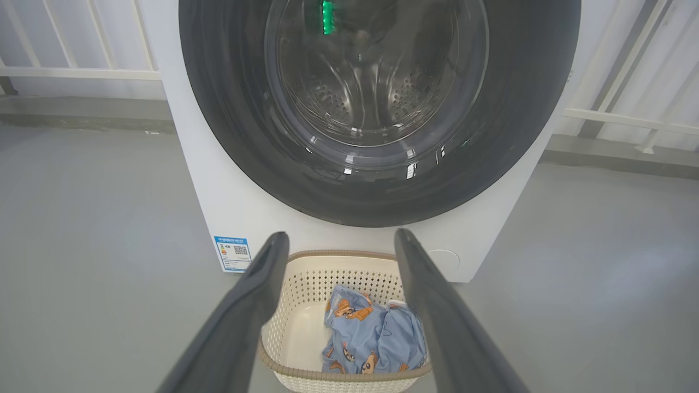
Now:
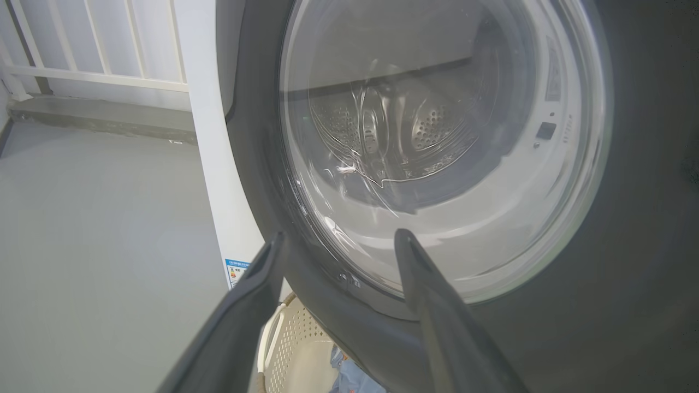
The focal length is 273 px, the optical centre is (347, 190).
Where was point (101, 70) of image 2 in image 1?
[66, 64]
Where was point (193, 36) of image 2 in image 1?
[159, 17]
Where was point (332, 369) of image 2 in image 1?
[326, 329]
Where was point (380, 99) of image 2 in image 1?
[352, 69]
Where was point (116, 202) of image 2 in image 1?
[99, 196]
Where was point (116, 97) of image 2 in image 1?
[85, 92]
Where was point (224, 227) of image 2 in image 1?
[210, 206]
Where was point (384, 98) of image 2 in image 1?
[356, 68]
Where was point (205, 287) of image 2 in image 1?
[198, 268]
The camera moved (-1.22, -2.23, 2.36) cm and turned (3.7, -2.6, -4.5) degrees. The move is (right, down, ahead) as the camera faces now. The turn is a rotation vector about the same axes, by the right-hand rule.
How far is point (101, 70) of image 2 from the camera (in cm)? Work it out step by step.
In image 1: (66, 64)
Lens distortion: too large to triangulate
Estimated depth ≈ 114.2 cm
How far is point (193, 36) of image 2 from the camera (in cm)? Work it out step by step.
In image 1: (159, 17)
Lens distortion: too large to triangulate
Estimated depth ≈ 31.7 cm
